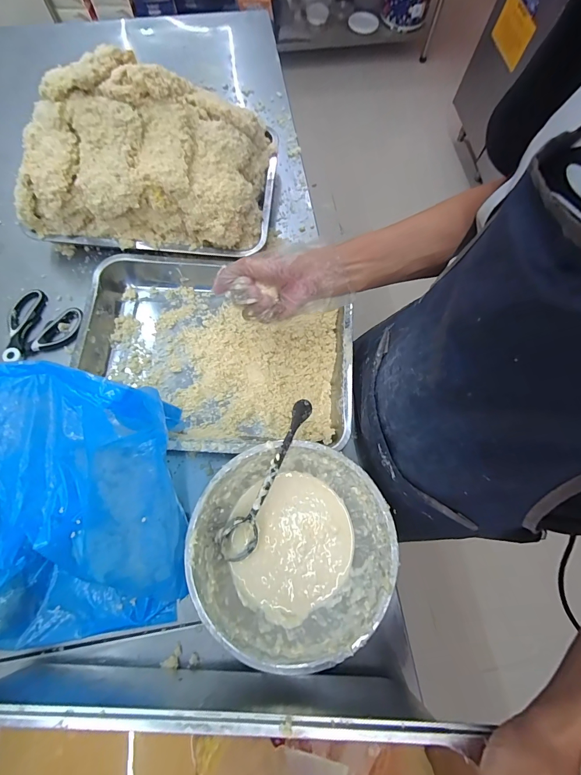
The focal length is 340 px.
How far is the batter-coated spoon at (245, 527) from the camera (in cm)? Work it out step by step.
Edges: (312, 409), (225, 559)
True size across the view ~ 21.4 cm
Apparent size = sqrt((312 - 225)**2 + (559 - 409)**2) = 173 px
Depth = focal length * true size / apparent size = 340 * 21.4 / 173 = 42.1 cm
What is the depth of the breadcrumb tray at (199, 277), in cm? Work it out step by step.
Edges: (88, 298), (351, 380)
True size across the view ~ 40.3 cm
Apparent size = sqrt((351 - 88)**2 + (380 - 298)**2) = 275 px
Depth = focal length * true size / apparent size = 340 * 40.3 / 275 = 49.8 cm
